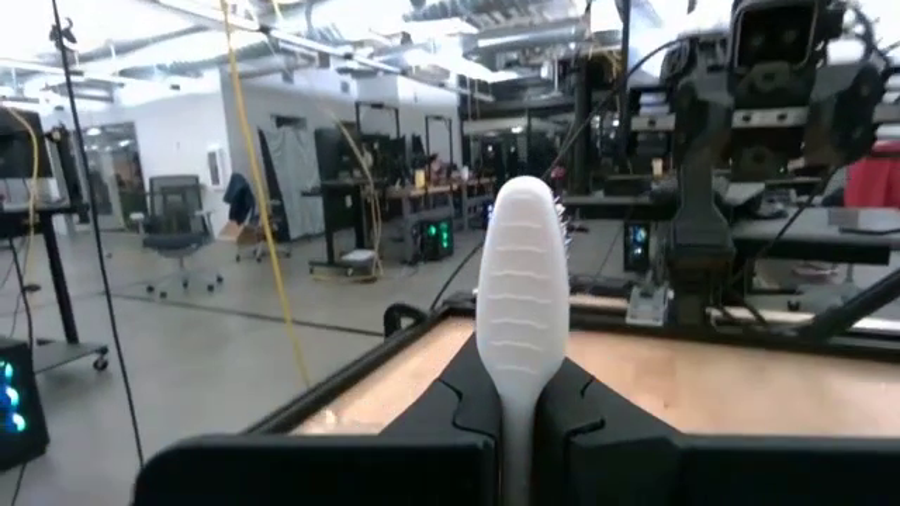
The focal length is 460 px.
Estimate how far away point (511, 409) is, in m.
0.077
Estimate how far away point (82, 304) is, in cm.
371.0
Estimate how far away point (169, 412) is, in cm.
218.3
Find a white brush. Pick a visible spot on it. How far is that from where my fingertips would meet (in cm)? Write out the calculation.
Where the fingertips would meet: pixel (496, 337), depth ≈ 11.0 cm
White brush: pixel (521, 301), depth ≈ 7.9 cm
Forward = object depth - fingertip depth = 7.9 - 11.0 = -3.1 cm
Right of the fingertips ≈ 0.2 cm
Down from the fingertips ≈ -1.1 cm
Straight-line distance = sqrt(forward^2 + right^2 + down^2) = sqrt((-3.1)^2 + 0.2^2 + (-1.1)^2) = 3.3 cm
